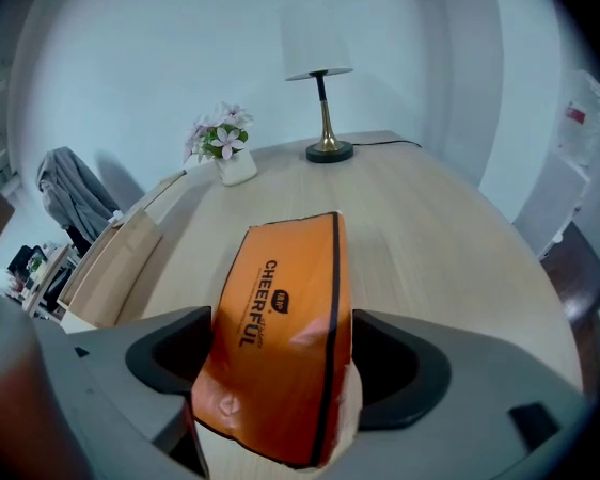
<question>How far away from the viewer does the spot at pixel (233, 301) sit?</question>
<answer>0.098 metres</answer>
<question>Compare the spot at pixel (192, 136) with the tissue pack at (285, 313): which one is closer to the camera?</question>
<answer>the tissue pack at (285, 313)</answer>
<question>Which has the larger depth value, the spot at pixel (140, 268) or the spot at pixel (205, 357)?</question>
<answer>the spot at pixel (140, 268)</answer>
